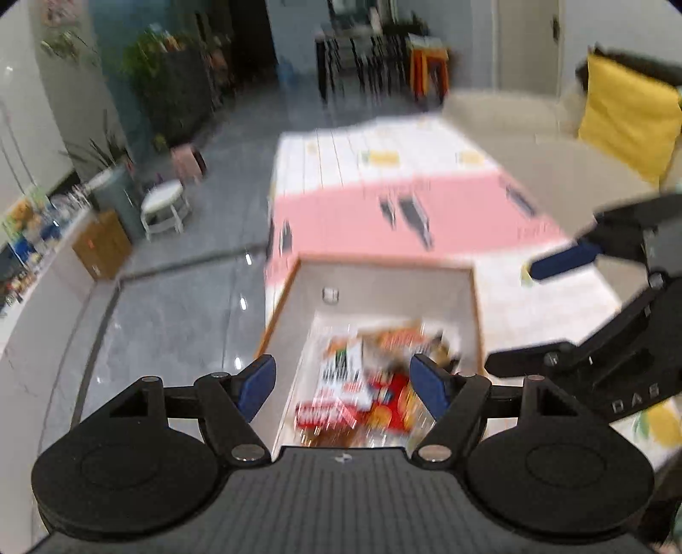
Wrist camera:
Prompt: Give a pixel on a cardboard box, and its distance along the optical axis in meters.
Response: (102, 245), 1.19 meters

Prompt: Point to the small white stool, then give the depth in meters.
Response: (164, 209), 1.43 meters

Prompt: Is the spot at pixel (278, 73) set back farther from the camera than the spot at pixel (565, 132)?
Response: Yes

